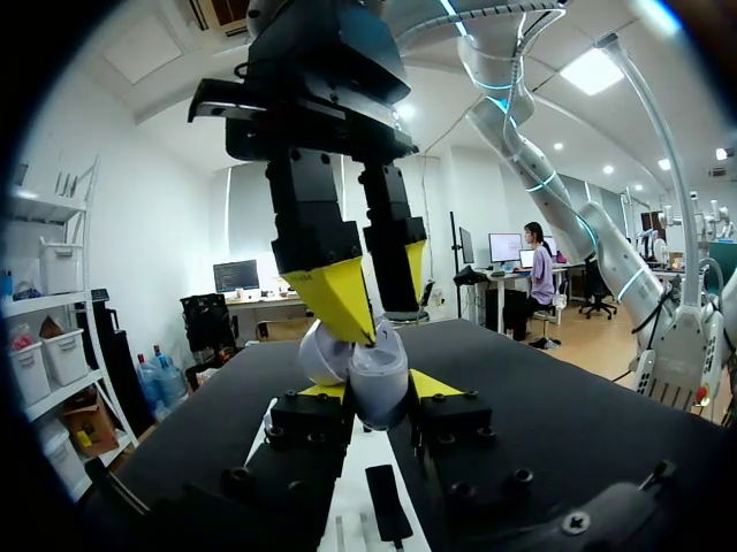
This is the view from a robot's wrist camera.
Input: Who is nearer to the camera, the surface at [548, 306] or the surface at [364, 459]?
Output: surface at [364, 459]
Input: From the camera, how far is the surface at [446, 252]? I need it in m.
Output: 2.97
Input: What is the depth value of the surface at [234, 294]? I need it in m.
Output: 2.31
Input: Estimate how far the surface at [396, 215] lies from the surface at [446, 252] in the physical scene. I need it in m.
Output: 2.98
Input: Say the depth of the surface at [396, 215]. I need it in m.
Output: 0.12
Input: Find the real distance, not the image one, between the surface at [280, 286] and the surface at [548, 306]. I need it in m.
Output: 2.82
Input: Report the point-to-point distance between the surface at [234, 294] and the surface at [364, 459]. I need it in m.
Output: 2.63
